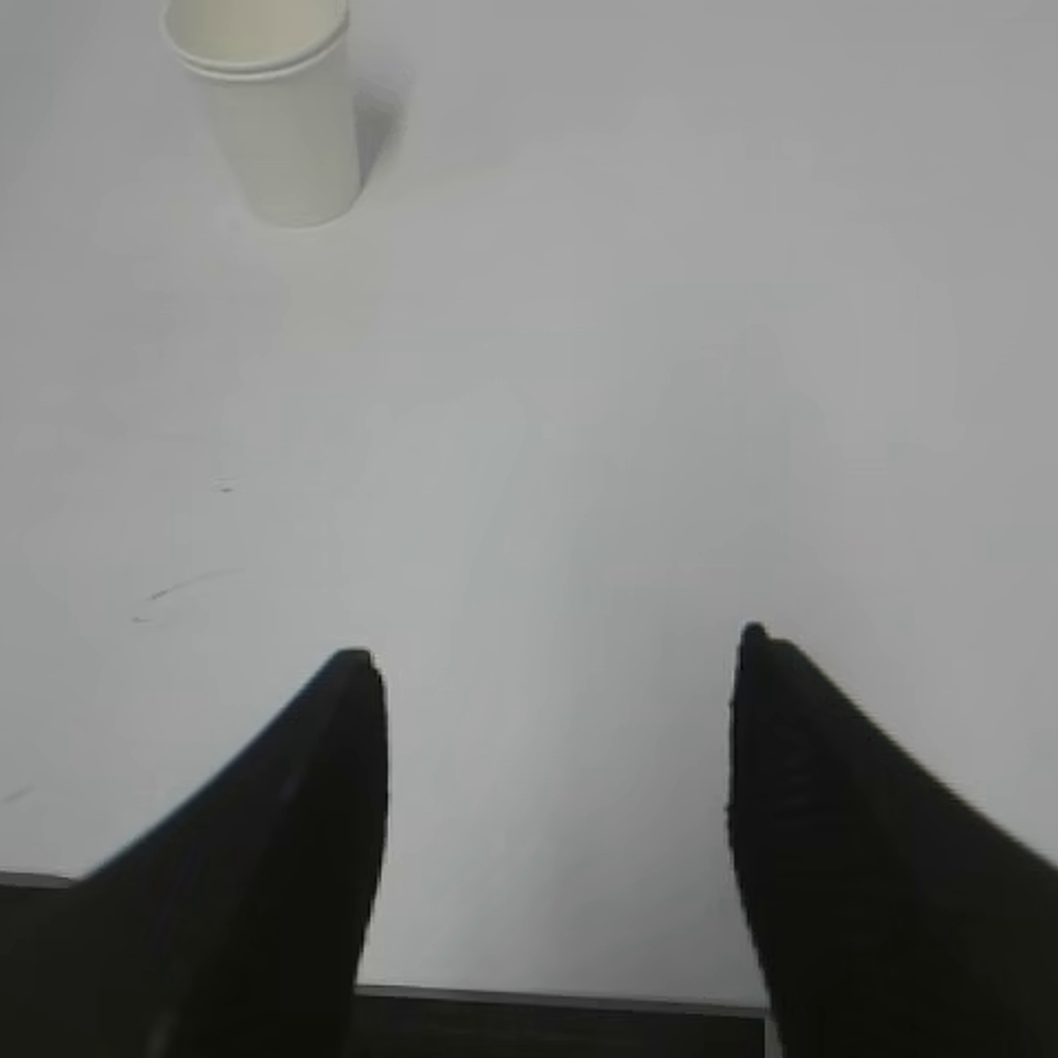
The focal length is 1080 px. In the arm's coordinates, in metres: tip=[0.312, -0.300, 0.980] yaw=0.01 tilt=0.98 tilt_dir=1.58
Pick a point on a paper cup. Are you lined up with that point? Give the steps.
Paper cup: pixel (309, 153)
Going straight down, the gripper lands at: (549, 988)
Error right in the image: about -0.094 m
Error up in the image: about 0.314 m
Image right, in the arm's axes = (cos(yaw), sin(yaw)) = (cos(0.01), sin(0.01)) = (1.000, 0.010)
Image up, in the arm's axes = (-sin(yaw), cos(yaw)) = (-0.010, 1.000)
Move = error right * image right + error up * image up = -0.094 * (1.000, 0.010) + 0.314 * (-0.010, 1.000) = (-0.097, 0.313) m
Goal = tip + move = (0.312, -0.300) + (-0.097, 0.313) = (0.215, 0.013) m
Length of the move = sqrt((-0.097)^2 + 0.313^2) = 0.328 m
Lined up (within 0.02 m)? 0.328 >= 0.02, so no
